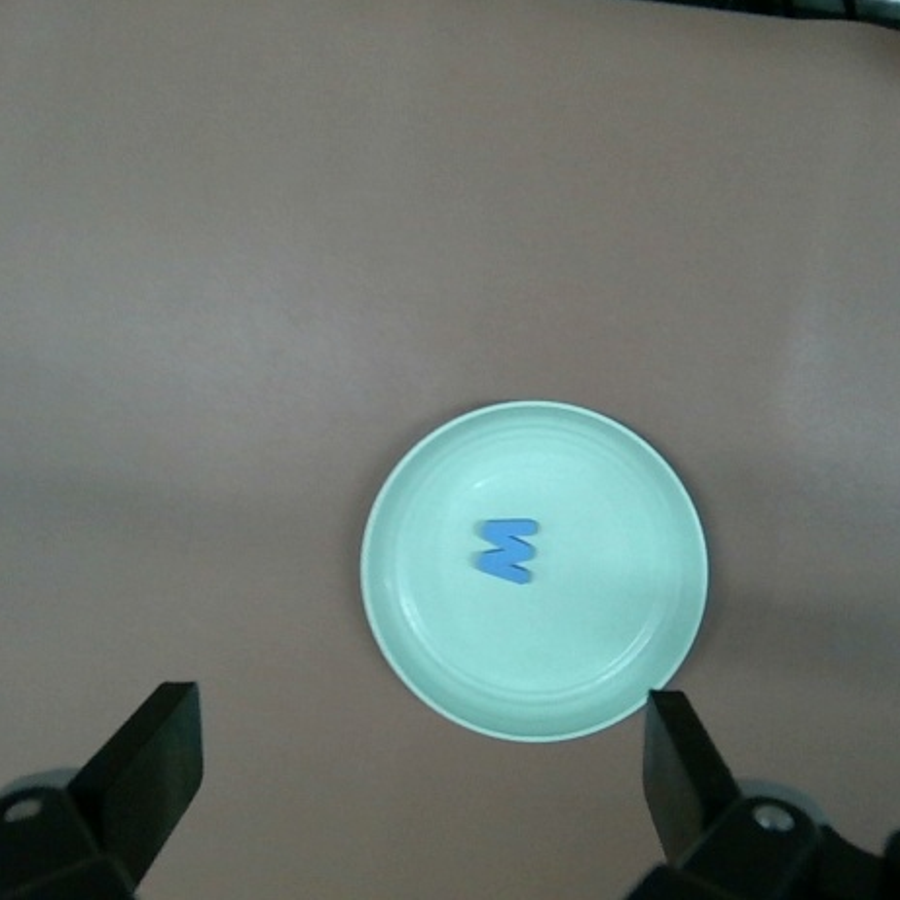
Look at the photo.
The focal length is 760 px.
### Horizontal alignment with the small blue foam letter requires moving which way, left or right?
Right.

### The gripper must shift which way to line up with the pale green plate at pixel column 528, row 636, left or right?
Right.

### How much reach is still needed along the approach axis to get level with the pale green plate?
0.288 m.

